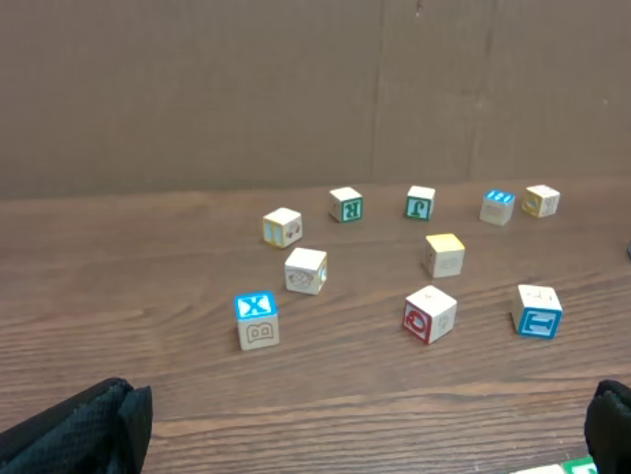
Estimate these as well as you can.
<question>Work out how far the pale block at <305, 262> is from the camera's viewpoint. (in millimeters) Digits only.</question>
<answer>394</answer>
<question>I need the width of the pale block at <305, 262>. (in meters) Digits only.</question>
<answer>0.036</answer>
